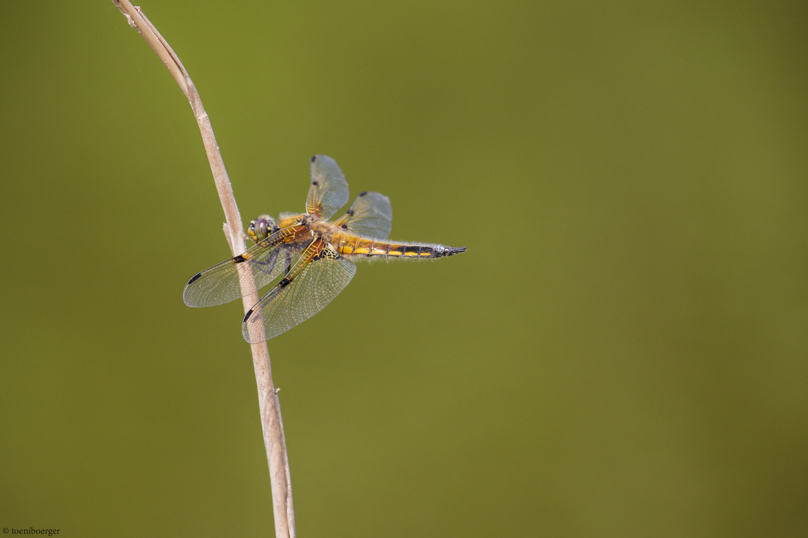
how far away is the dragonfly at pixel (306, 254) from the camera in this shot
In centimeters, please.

11.3 cm

